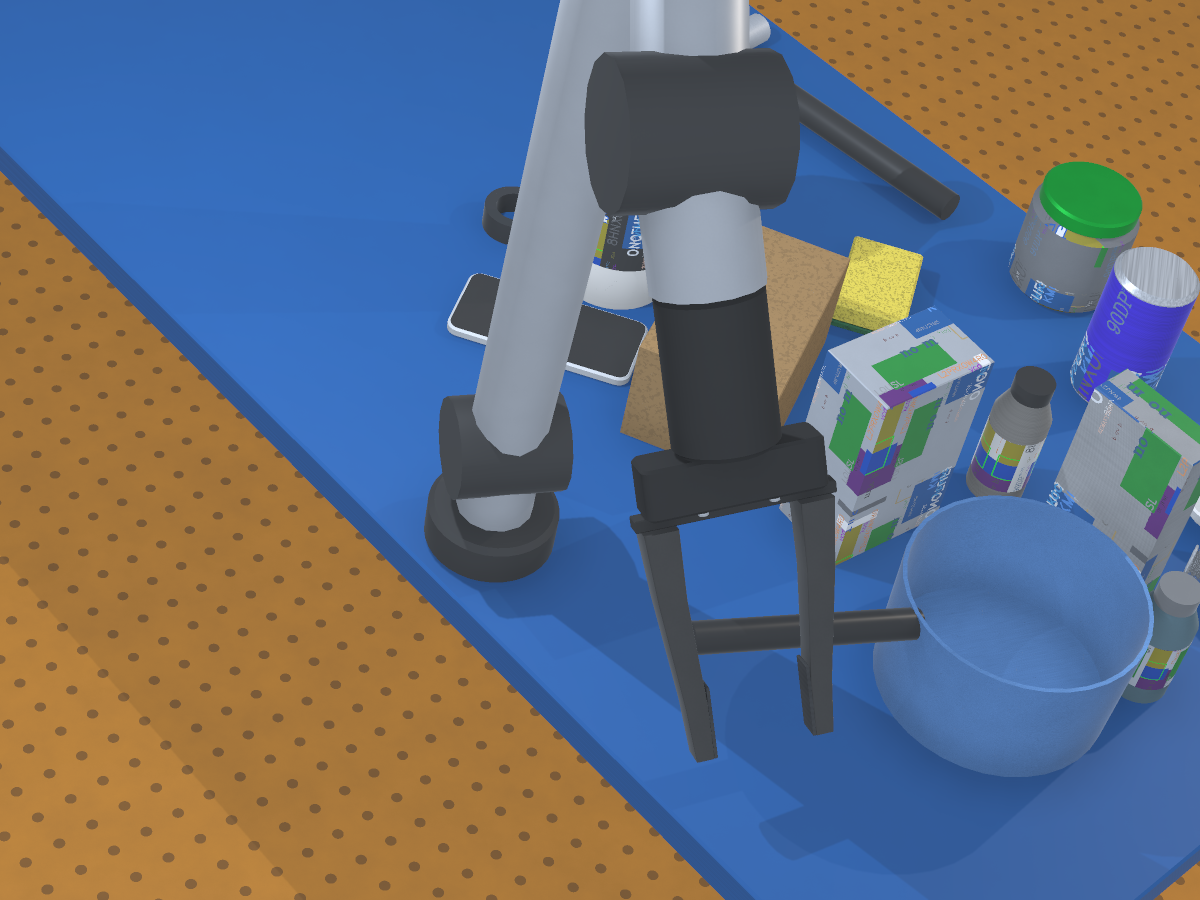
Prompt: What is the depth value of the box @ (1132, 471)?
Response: 1.59 meters.

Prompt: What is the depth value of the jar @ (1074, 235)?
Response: 1.84 meters.

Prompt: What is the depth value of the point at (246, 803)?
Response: 2.17 meters.

